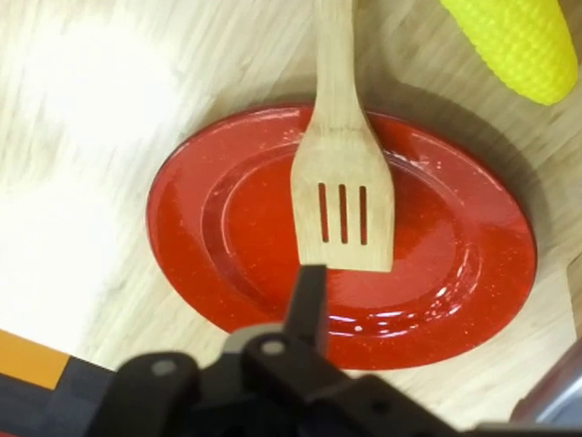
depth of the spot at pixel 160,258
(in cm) 44.8 cm
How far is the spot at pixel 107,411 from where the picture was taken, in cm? 10.2 cm
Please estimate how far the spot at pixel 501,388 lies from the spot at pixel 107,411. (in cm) 49.3 cm
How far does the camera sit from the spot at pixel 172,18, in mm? 329 mm
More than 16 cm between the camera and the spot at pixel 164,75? yes
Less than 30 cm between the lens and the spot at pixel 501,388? no
